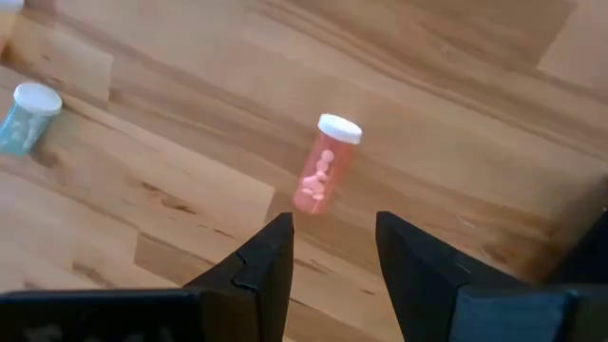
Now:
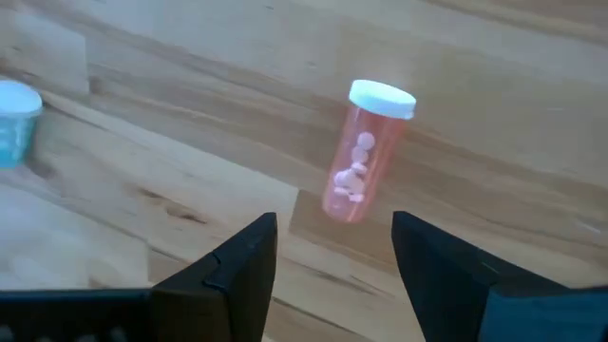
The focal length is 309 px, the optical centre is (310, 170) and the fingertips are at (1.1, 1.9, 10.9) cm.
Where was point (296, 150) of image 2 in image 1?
[276, 159]
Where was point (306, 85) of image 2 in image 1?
[287, 113]
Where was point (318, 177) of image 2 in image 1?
[291, 180]
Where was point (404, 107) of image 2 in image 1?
[354, 136]
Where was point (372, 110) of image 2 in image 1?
[333, 136]
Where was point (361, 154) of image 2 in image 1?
[323, 165]
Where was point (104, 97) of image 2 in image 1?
[121, 105]
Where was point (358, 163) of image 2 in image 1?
[321, 172]
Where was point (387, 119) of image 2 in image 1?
[342, 142]
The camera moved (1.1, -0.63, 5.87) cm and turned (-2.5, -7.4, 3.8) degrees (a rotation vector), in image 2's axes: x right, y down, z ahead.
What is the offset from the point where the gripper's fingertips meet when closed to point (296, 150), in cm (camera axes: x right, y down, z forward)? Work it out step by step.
Same point in image 1: (276, 159)
Lens distortion: small
Without the rotation = (276, 159) rotated by (2.5, 7.4, -3.8) degrees = (315, 147)
Parallax in x = 315 - 296 = 19 px
Pixels from centre = 315 - 310 = 5 px
Depth = (focal length * move right - pixels from centre * move ahead) / parallax = (309 * 1.1 - 5 * 5.87) / 19 = (339.9 - 29.35) / 19 = 310.55 / 19 = 16.3 cm
Right of the camera = (x - centre x) * depth / focal length = (296 - 310) * 16.3 / 309 = -0.7 cm
Down from the camera = (y - centre y) * depth / focal length = (150 - 170) * 16.3 / 309 = -1.1 cm
Offset = (right, down, depth) - fingertips = (-0.7, -1.1, 16.3) - (1.1, 1.9, 10.9) = (-1.8, -3.0, 5.4) cm
If I closed now, would that point be between the fingertips? no
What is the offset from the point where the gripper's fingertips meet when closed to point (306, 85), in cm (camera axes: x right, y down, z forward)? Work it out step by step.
Same point in image 1: (287, 113)
Lens distortion: small
Without the rotation = (287, 113) rotated by (2.5, 7.4, -3.8) degrees = (323, 99)
Parallax in x = 323 - 306 = 17 px
Pixels from centre = 323 - 310 = 13 px
Depth = (focal length * move right - pixels from centre * move ahead) / parallax = (309 * 1.1 - 13 * 5.87) / 17 = (339.9 - 76.31) / 17 = 263.59 / 17 = 15.5 cm
Right of the camera = (x - centre x) * depth / focal length = (306 - 310) * 15.5 / 309 = -0.2 cm
Down from the camera = (y - centre y) * depth / focal length = (85 - 170) * 15.5 / 309 = -4.3 cm
Offset = (right, down, depth) - fingertips = (-0.2, -4.3, 15.5) - (1.1, 1.9, 10.9) = (-1.3, -6.2, 4.6) cm
If I closed now, would that point be between the fingertips? no
